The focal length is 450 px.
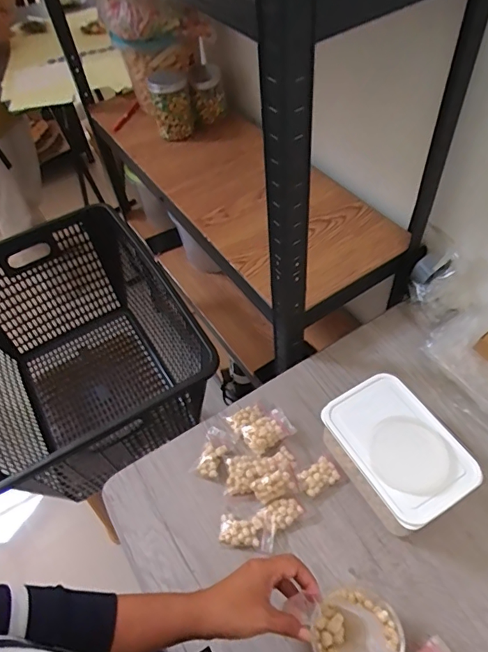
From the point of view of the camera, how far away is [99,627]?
0.418 meters

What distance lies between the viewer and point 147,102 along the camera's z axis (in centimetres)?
112.6

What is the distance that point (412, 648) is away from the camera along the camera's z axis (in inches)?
21.03

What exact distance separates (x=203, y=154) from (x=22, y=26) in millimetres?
920

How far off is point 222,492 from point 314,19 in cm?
58.2

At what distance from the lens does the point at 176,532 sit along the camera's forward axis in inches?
25.32

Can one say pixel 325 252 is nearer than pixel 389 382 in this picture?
No

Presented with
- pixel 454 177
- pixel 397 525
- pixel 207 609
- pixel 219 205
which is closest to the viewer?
pixel 207 609

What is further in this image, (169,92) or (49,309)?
(49,309)

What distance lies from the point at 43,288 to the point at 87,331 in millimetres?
168

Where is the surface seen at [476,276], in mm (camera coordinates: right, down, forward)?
(385, -81, 752)

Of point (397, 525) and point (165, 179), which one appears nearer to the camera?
point (397, 525)

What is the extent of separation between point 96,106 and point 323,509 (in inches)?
44.25

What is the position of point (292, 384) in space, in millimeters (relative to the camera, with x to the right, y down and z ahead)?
(82, 98, 766)

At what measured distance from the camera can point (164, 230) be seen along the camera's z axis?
1370 millimetres

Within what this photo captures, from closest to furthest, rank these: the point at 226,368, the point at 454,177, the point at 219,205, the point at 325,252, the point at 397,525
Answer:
the point at 397,525
the point at 454,177
the point at 325,252
the point at 219,205
the point at 226,368

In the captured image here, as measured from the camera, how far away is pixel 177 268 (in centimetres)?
133.3

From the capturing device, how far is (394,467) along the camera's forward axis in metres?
0.576

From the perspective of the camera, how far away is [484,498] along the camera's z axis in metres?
0.622

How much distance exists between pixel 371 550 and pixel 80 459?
0.482 meters

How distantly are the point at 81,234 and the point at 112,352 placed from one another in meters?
0.306

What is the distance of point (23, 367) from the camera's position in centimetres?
112.9

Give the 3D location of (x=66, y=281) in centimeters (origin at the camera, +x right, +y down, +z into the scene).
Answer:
(-44.0, -11.0, 112.7)
